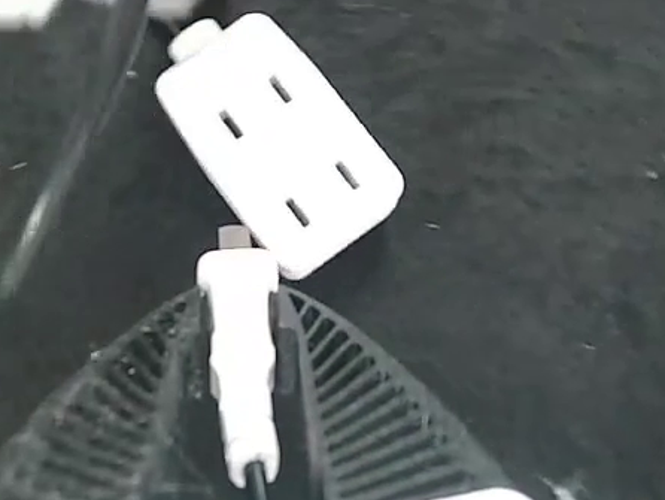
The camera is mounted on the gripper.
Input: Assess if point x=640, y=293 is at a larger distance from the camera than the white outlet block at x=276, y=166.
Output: Yep
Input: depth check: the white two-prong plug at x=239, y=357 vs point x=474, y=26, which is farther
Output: Point x=474, y=26
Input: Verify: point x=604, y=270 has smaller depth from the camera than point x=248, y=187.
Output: Nope
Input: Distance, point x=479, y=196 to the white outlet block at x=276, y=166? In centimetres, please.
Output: About 4.8 centimetres
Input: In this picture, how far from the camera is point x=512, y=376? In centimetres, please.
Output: About 15.1 centimetres
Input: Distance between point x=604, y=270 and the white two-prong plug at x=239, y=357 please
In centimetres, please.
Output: About 8.5 centimetres
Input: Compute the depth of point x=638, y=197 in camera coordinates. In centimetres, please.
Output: About 15.5 centimetres
